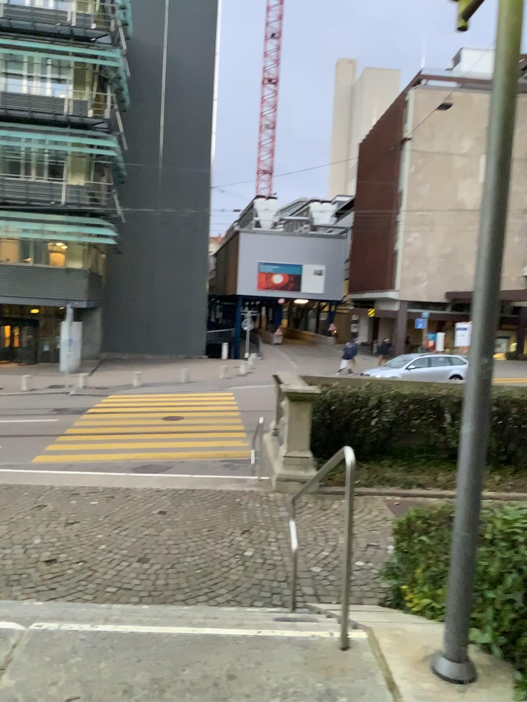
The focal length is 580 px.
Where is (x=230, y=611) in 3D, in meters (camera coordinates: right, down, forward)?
(-0.18, 1.48, 3.21)

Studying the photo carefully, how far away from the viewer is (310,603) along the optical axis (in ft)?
15.2

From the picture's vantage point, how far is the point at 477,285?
2.56 metres

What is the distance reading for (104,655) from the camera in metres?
2.66

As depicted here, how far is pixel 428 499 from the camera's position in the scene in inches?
177

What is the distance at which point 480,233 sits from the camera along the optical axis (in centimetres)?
255

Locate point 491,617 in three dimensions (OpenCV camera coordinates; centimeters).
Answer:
(118, 141, 301)

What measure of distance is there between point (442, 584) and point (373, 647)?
1.11 meters

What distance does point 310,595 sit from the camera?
472 cm

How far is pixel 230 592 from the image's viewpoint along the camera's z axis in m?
4.50

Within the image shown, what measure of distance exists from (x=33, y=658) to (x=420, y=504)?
116 inches

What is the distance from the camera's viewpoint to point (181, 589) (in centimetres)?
435

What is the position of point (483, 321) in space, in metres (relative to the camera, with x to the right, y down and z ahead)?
(0.97, -0.10, 2.56)

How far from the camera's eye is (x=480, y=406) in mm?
2588
